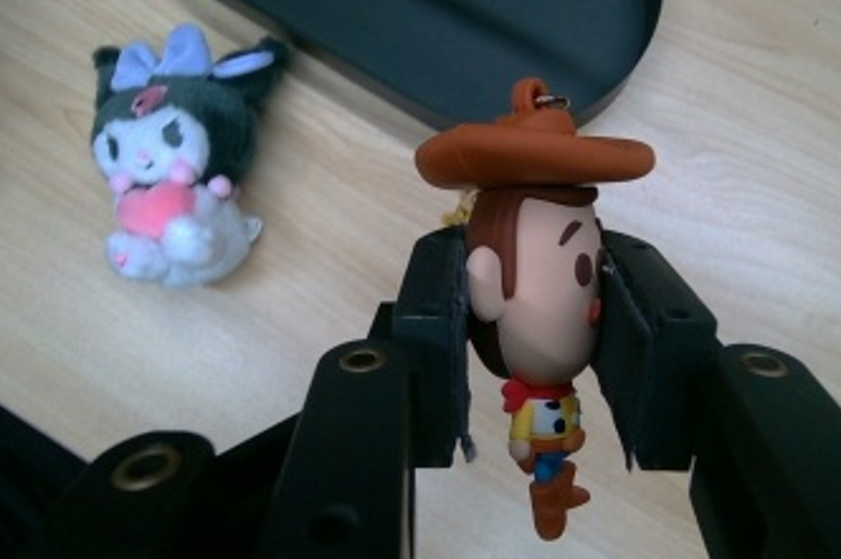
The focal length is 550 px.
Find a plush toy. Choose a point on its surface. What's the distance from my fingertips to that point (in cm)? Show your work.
Where the fingertips would meet: pixel (528, 287), depth ≈ 11.2 cm
Plush toy: pixel (178, 102), depth ≈ 23.9 cm
Ahead = object depth - fingertip depth = 23.9 - 11.2 = 12.7 cm
Right of the fingertips ≈ -14.3 cm
Down from the fingertips ≈ -7.3 cm
Total distance = √(ahead² + right² + down²) = √(12.7² + (-14.3)² + (-7.3)²) = 20.5 cm
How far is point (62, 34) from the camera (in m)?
0.297
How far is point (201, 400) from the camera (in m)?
0.270
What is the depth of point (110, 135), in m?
0.243
